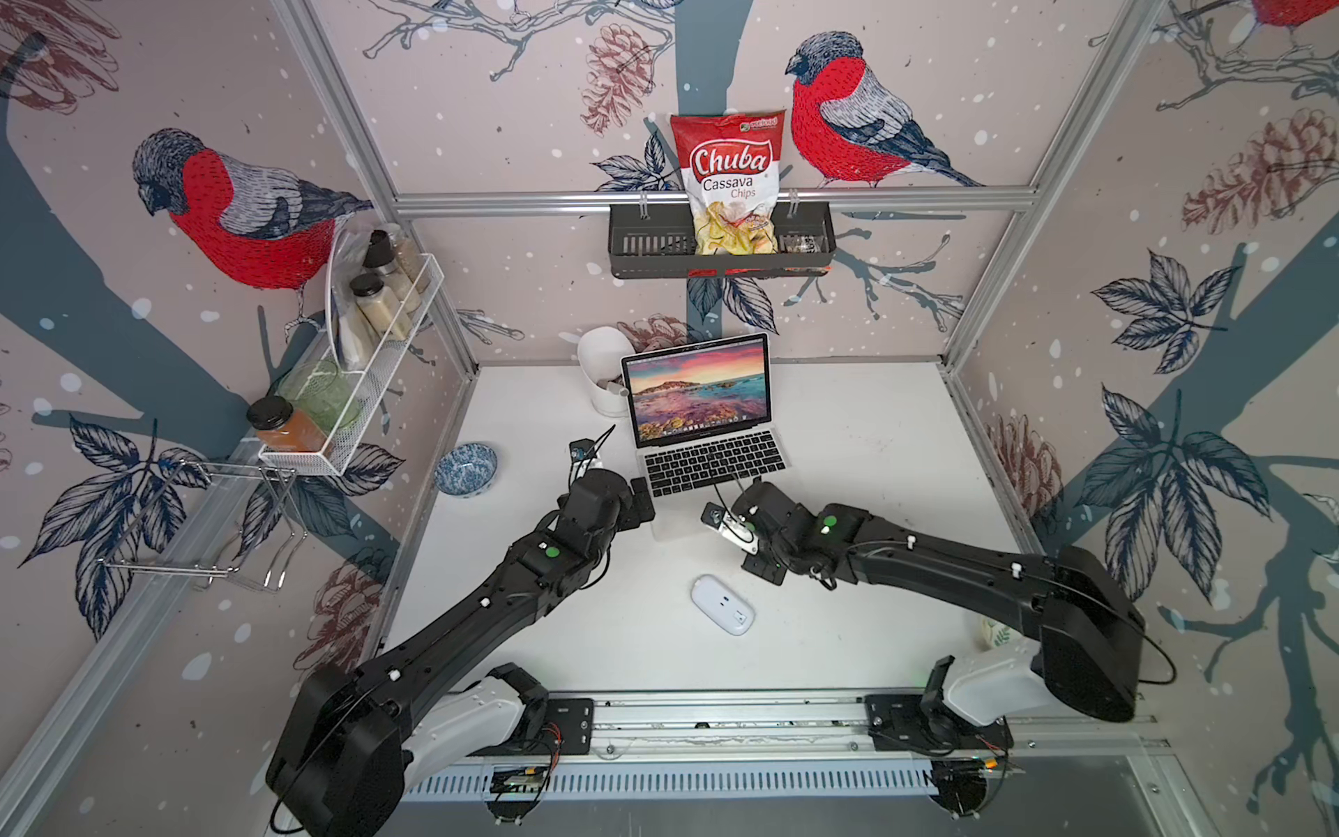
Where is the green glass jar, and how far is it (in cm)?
(333, 401), 67.8 cm
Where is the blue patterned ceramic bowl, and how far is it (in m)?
(467, 469), 1.033 m
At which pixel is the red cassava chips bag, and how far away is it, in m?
(733, 182), 0.841 m
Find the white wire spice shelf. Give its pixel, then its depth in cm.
(379, 286), 76.7 cm
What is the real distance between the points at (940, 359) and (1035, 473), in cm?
37.0
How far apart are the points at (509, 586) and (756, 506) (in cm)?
29.9
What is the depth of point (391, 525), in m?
0.963
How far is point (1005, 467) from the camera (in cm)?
108.4
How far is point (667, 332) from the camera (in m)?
1.230
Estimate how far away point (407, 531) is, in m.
1.006
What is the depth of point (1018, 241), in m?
1.004
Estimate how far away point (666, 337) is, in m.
1.243
